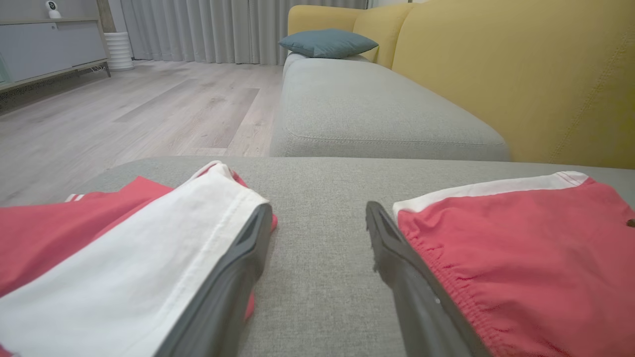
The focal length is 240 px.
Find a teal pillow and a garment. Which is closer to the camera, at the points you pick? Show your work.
Teal pillow: pixel (323, 43), depth ≈ 140.7 cm
Garment: pixel (521, 241), depth ≈ 13.9 cm
Compare the depths: 13.9 < 140.7
Closer: garment
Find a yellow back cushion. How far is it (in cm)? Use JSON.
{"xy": [528, 61], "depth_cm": 55.7}
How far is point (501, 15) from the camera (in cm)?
64.2
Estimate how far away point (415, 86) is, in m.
0.887
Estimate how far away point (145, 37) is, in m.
3.001
